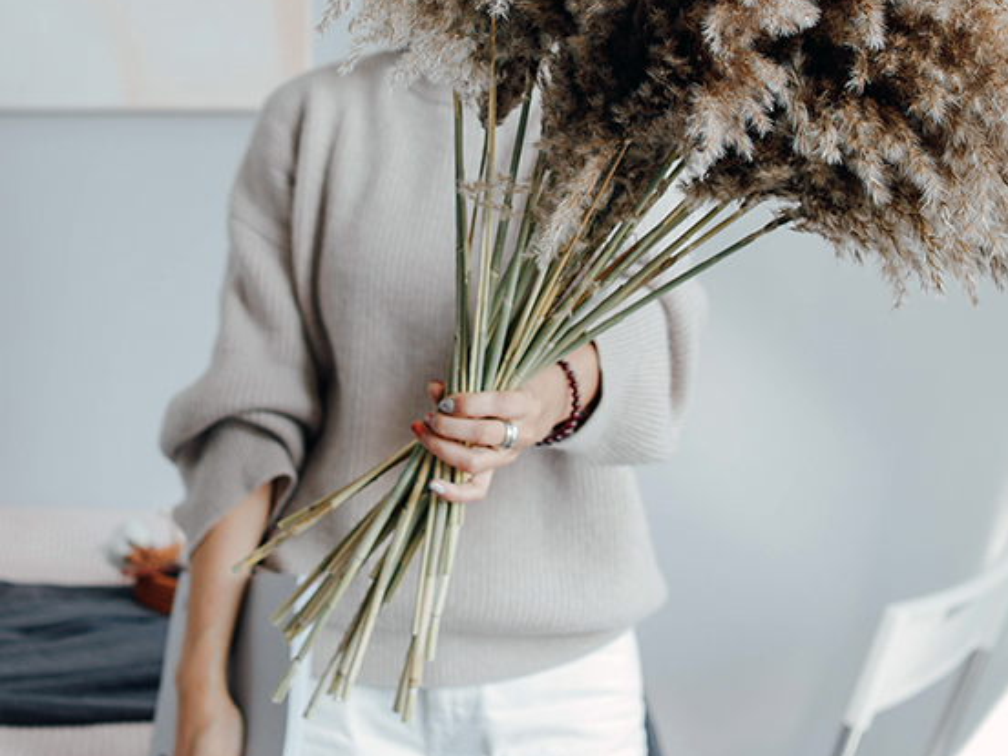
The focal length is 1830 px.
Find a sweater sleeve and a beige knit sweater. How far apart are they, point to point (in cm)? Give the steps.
Sweater sleeve: at (252, 346), depth ≈ 163.8 cm
Beige knit sweater: at (377, 362), depth ≈ 164.6 cm
Offset across the image ≈ 11.1 cm
Depth offset = 164.6 - 163.8 = 0.8 cm
Straight-line distance = sqrt(offset across the image^2 + depth offset^2) = sqrt(11.1^2 + 0.8^2) = 11.1 cm
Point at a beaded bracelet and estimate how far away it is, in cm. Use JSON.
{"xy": [572, 409], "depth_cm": 156.1}
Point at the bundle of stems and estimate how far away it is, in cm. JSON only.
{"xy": [492, 358], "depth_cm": 136.9}
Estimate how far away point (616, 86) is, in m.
1.280
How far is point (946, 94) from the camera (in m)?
1.185
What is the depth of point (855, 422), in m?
2.419
